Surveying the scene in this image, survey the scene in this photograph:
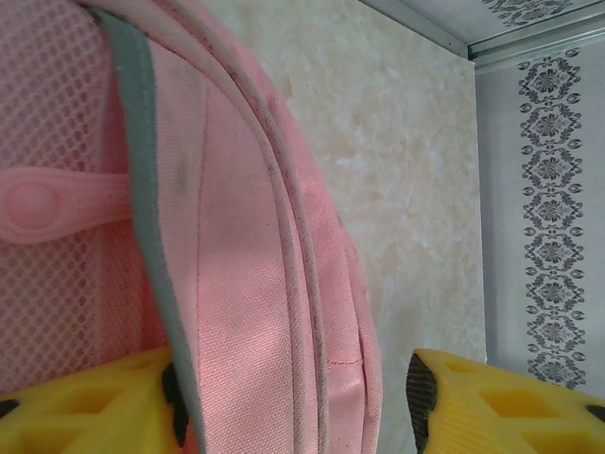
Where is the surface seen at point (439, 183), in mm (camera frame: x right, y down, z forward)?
(159, -53, 414)

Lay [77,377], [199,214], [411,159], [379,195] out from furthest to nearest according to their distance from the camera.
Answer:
[411,159], [379,195], [199,214], [77,377]

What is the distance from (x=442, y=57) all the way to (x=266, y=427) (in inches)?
17.38

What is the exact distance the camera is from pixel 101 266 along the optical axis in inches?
3.43

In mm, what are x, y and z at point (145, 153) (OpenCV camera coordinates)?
(-33, -17, 80)

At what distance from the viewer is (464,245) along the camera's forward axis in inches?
18.52

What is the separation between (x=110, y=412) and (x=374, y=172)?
0.287 meters

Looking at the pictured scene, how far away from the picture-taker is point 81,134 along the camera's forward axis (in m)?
0.081

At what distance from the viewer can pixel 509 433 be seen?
57 millimetres

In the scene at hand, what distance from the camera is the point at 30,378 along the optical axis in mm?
77

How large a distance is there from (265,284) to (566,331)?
595mm

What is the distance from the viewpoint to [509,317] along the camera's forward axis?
1.905ft

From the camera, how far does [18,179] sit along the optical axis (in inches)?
2.84

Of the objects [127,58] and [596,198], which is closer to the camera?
[127,58]

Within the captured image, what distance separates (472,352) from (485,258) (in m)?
0.169

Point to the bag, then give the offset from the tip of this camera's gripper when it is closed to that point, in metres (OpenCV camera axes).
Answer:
(247, 285), offset (-0.015, -0.018, 0.014)

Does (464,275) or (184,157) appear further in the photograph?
(464,275)

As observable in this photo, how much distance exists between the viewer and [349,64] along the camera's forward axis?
29.2 cm
